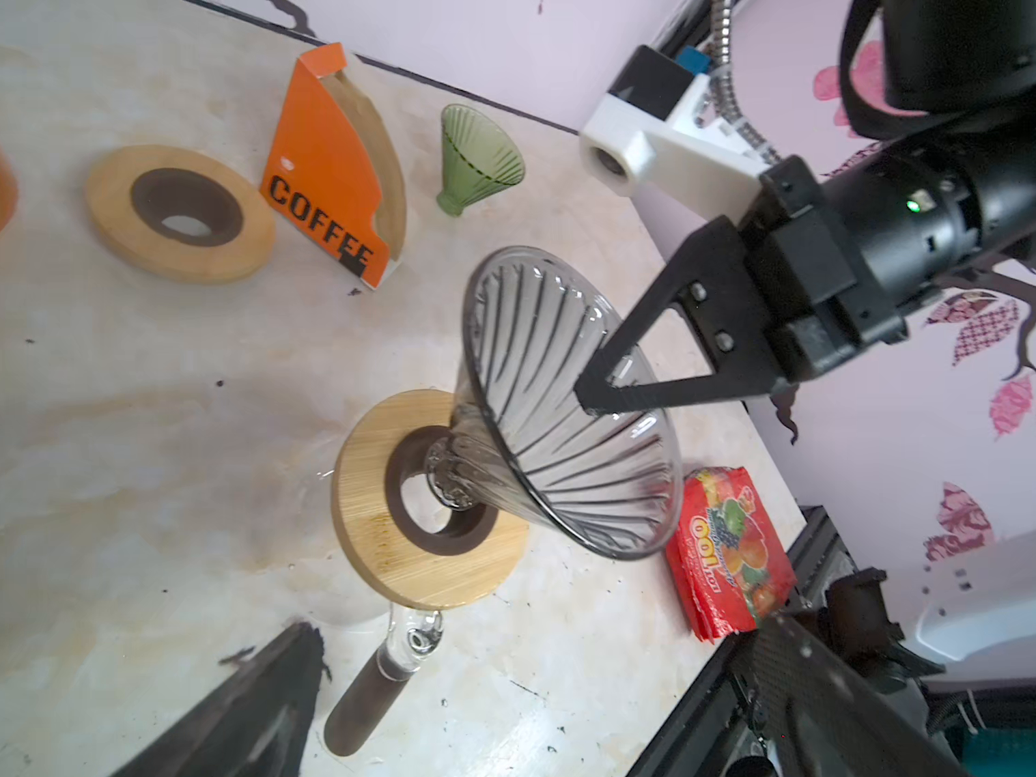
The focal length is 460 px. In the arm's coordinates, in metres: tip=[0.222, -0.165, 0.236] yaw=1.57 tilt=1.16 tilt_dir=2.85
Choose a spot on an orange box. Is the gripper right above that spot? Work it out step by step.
Orange box: pixel (335, 186)
Going straight down, the gripper lands at: (297, 706)
Gap right in the image ≈ -0.070 m, after correcting for the viewing angle (in raw pixels, the point is right of the landing spot)
Gap up in the image ≈ 0.303 m
Image right, in the arm's axes = (cos(yaw), sin(yaw)) = (cos(1.57), sin(1.57)) = (0.001, 1.000)
Image up, in the arm's axes = (-sin(yaw), cos(yaw)) = (-1.000, 0.001)
Move = gap right × image right + gap up × image up = -0.070 × (0.001, 1.000) + 0.303 × (-1.000, 0.001) = (-0.303, -0.070) m
Goal = tip + move = (0.222, -0.165) + (-0.303, -0.070) = (-0.081, -0.235) m
Length of the move = √((-0.303)² + (-0.070)²) = 0.311 m
Lined up (within 0.02 m)? 0.311 ≥ 0.02, so no
